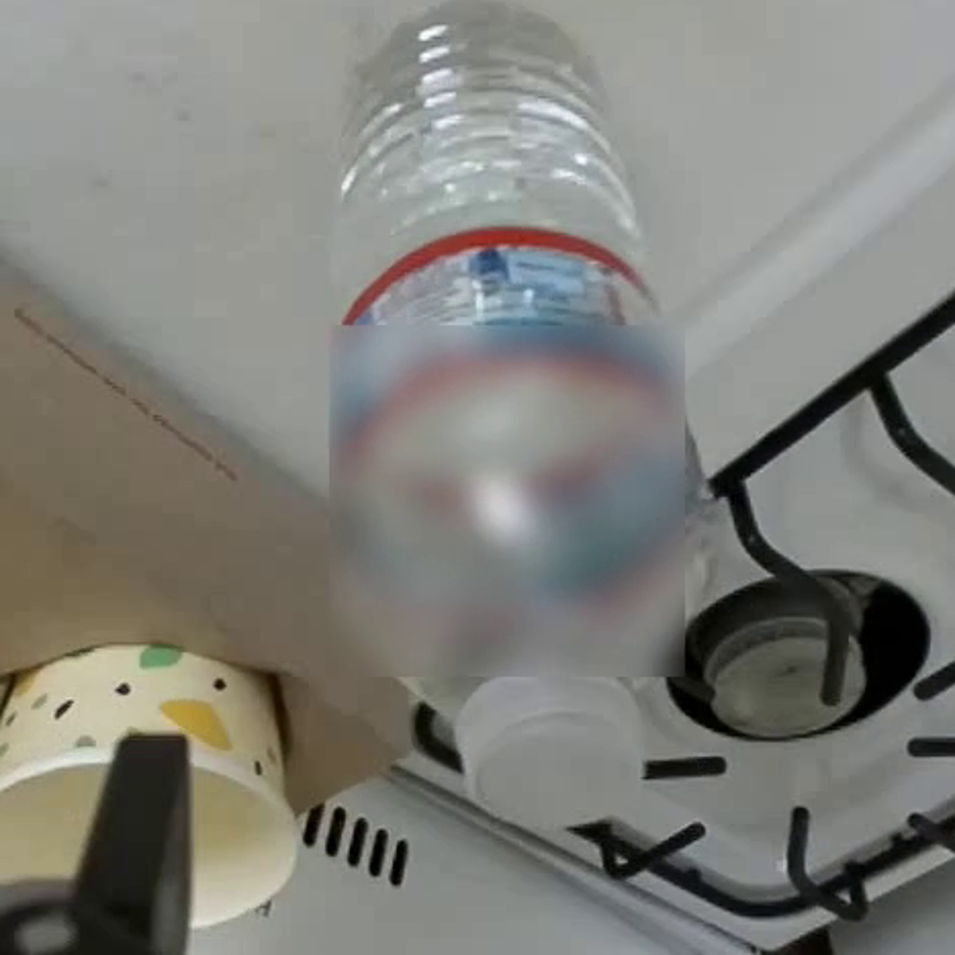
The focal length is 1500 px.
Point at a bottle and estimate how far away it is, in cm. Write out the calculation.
Position in the image: (506, 416)
Opposite edges: (340, 337), (667, 337)
Size in the image = 667 - 340 = 327 px
Actual size ~ 5.9 cm
Depth = focal length * actual size / size in the image = 1500 * 5.9 / 327 = 27.1 cm
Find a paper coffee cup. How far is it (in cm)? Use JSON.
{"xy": [115, 692], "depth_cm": 37.8}
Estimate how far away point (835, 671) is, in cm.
56.1
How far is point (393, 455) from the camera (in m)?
0.26
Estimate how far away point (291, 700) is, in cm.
40.8
